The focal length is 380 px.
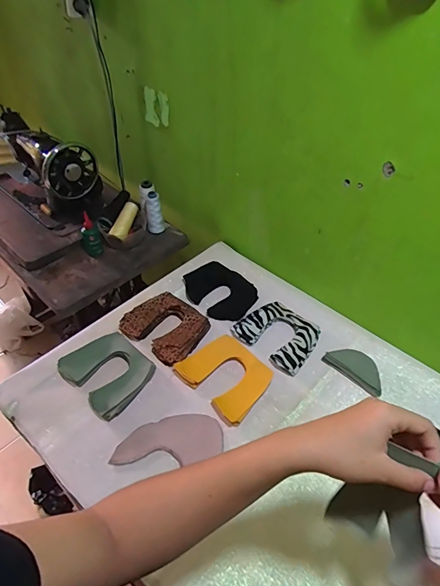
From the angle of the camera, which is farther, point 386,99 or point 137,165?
point 137,165

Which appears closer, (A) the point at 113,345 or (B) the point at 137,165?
(A) the point at 113,345

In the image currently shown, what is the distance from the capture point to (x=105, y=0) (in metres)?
0.90

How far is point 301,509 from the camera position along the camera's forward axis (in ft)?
1.86

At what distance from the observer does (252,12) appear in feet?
2.11

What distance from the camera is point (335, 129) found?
0.64m

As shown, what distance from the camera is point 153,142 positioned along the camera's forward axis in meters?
1.03

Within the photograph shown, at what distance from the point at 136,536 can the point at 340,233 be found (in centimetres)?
60.4

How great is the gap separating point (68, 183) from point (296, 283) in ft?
2.03

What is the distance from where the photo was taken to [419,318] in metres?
0.73

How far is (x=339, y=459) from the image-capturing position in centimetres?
30.7

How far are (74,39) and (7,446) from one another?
1370 mm

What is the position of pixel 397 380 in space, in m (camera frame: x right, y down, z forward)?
(0.335, 0.166, 0.724)

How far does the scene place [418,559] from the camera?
33.7 centimetres

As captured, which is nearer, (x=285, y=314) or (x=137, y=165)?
(x=285, y=314)

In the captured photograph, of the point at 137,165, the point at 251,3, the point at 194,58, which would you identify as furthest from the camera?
the point at 137,165

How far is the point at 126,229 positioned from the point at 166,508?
0.78 metres

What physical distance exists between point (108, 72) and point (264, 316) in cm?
74.8

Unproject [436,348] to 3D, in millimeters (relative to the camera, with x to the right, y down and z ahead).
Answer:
(414, 107, 732)

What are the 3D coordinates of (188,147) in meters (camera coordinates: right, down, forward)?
(-0.080, -0.366, 0.961)

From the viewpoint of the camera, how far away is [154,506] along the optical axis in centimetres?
33.1

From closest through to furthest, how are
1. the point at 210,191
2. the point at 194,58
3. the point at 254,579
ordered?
the point at 254,579 < the point at 194,58 < the point at 210,191

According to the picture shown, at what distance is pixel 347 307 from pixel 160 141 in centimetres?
64.4
